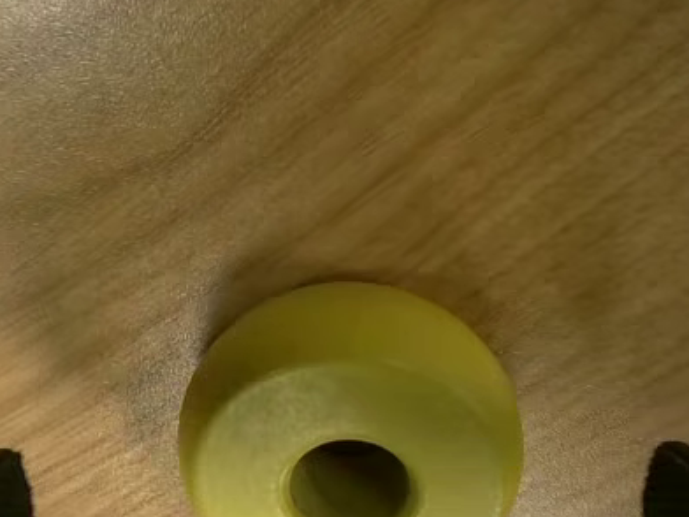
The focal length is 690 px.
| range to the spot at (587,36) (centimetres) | 8.5 |
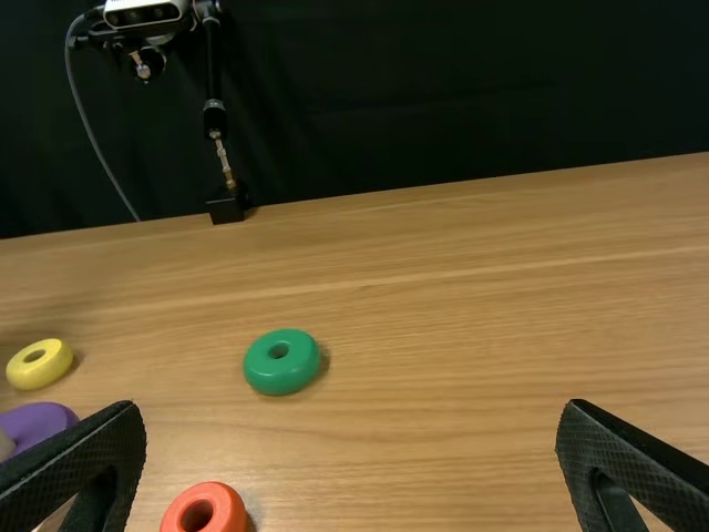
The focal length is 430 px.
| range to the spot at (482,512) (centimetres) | 22.0 |
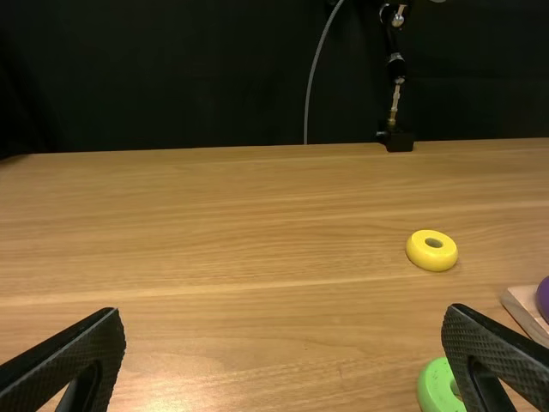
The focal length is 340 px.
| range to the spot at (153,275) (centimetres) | 32.1 |
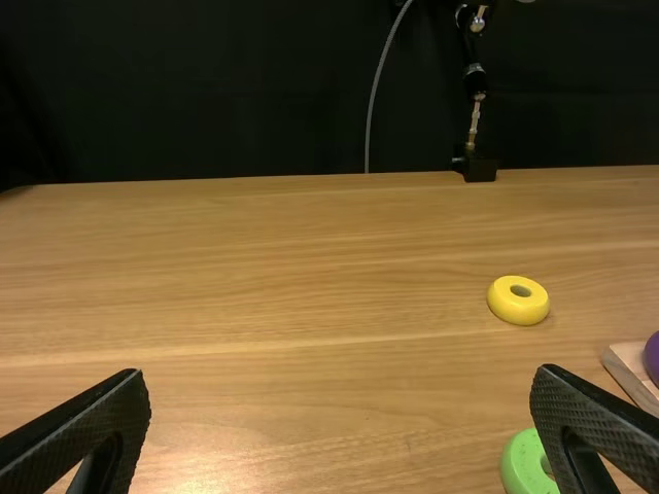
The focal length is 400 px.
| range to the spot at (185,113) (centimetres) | 63.6 |
